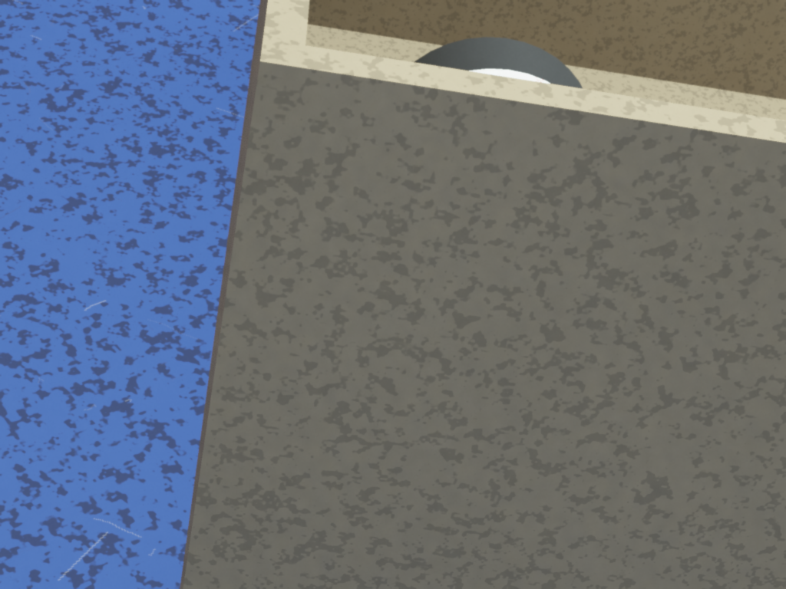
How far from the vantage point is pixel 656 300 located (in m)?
0.175

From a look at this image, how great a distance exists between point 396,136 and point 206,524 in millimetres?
62

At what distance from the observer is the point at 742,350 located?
0.179 m

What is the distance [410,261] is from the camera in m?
0.171

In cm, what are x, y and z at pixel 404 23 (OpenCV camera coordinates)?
(0.3, -8.3, 48.9)

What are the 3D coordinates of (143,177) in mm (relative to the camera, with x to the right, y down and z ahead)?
(-66, -31, 421)

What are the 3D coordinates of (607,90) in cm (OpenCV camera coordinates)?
(6.6, -6.3, 49.2)

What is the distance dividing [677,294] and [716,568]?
46 millimetres

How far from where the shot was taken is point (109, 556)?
1.058 ft

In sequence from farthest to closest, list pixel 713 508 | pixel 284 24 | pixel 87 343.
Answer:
pixel 87 343
pixel 713 508
pixel 284 24

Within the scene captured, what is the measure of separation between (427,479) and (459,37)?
0.317m

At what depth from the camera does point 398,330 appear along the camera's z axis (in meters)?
0.177

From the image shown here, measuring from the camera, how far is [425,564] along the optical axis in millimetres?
203

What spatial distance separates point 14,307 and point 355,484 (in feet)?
0.656

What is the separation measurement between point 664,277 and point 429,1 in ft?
1.065

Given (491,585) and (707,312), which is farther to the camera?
(491,585)

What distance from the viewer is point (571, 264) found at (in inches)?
6.75

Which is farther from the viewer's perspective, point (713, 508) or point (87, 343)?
point (87, 343)

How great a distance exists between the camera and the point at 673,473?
19.2 centimetres

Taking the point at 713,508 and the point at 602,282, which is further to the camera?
the point at 713,508

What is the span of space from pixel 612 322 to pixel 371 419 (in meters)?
0.031

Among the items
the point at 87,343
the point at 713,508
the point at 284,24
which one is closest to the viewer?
the point at 284,24

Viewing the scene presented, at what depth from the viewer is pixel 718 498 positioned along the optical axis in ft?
0.638
